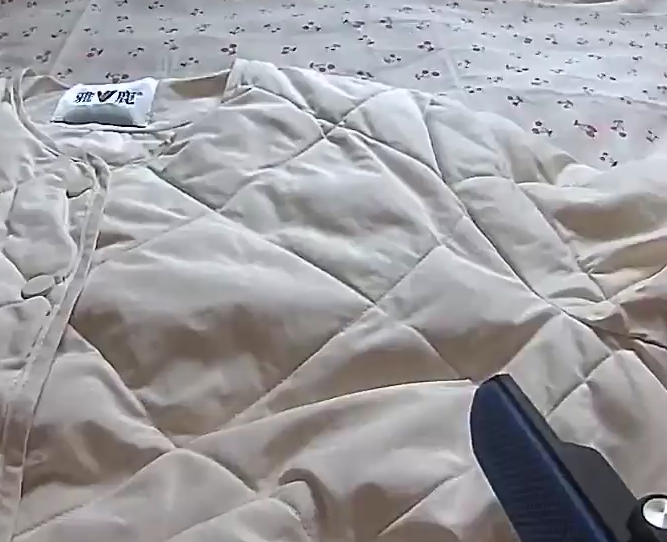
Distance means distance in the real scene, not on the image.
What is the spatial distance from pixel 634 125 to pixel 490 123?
12.2 centimetres

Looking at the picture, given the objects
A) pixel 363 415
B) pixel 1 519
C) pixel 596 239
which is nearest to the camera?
pixel 1 519

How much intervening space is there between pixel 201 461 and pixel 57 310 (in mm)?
108

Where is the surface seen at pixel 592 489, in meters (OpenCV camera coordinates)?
(0.040, 0.033, 0.083)

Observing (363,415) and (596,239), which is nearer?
(363,415)

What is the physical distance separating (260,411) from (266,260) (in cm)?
8.9

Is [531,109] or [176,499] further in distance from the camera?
[531,109]

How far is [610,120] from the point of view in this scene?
0.42m

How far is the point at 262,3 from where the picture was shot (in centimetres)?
52.8

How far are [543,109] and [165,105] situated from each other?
0.28 metres

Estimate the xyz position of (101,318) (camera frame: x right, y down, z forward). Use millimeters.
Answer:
(-107, 23, 272)

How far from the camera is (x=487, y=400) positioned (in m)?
0.12

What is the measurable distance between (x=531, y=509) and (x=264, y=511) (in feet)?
0.47

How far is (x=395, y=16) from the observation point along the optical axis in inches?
20.71

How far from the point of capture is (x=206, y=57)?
0.47 metres

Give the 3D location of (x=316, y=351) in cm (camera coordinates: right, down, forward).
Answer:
(-0.7, 3.5, 26.7)

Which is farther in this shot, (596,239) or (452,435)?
(596,239)

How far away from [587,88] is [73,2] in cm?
47.3

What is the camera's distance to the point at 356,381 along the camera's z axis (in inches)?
10.12

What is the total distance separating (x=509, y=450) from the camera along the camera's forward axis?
0.10 meters

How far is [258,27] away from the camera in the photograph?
0.51 m

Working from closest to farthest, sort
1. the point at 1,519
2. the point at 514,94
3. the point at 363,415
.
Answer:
1. the point at 1,519
2. the point at 363,415
3. the point at 514,94

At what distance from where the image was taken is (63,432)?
0.734 ft
